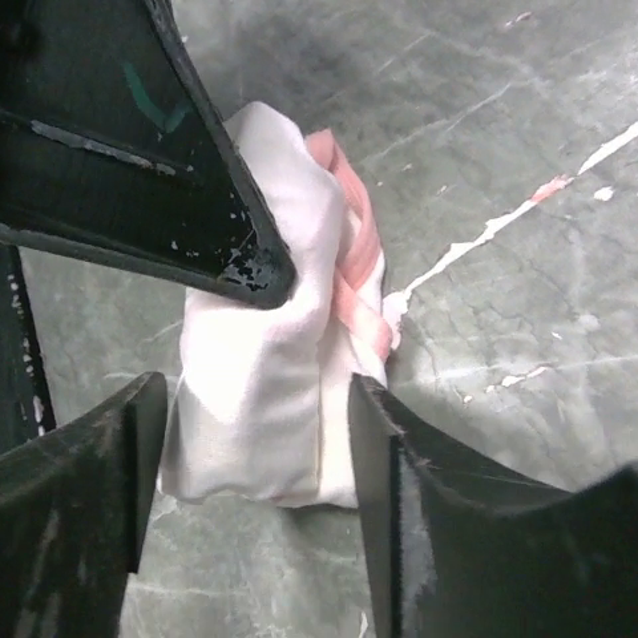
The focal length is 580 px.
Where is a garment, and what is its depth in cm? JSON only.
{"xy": [257, 441], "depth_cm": 13.8}
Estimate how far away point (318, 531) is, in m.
0.156
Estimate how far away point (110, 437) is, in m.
0.105
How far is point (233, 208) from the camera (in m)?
0.133
